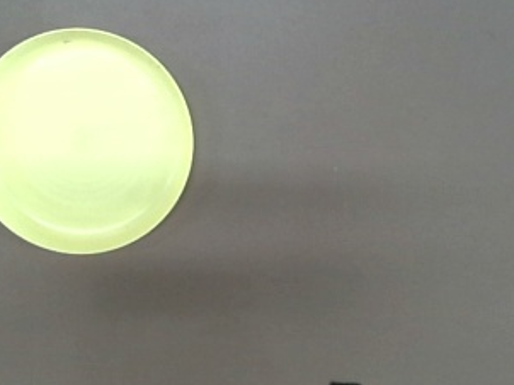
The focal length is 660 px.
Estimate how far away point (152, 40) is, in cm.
54.9
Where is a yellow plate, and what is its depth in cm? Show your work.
Location: (79, 137)
Edge pixels: (79, 29), (79, 252)
Size in pixels = 252 − 29 = 223 px
True size ≈ 18.6 cm
Depth = focal length × true size ÷ size in pixels = 660 × 18.6 ÷ 223 = 55.0 cm
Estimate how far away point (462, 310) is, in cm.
57.6
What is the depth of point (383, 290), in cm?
57.4
